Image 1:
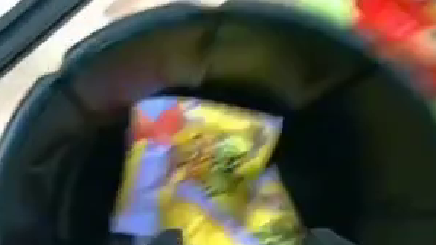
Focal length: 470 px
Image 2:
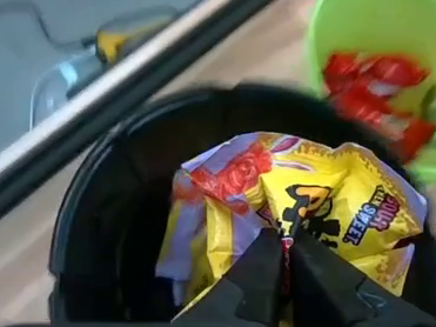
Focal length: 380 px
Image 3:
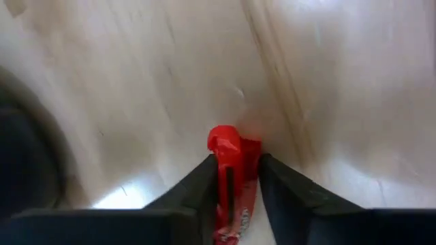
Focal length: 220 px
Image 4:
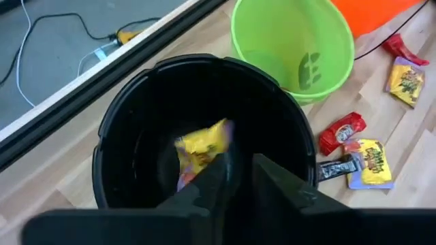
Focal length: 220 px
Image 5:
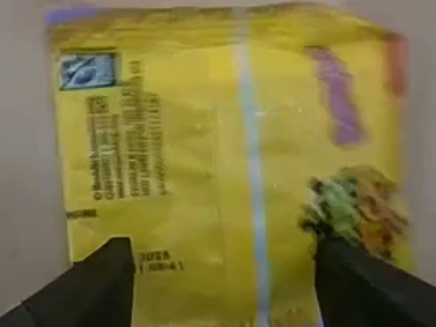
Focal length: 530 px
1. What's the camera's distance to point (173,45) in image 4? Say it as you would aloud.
thirty-four centimetres
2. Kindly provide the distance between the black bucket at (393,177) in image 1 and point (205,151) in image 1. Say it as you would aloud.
ten centimetres
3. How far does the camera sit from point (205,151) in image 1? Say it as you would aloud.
twenty-five centimetres
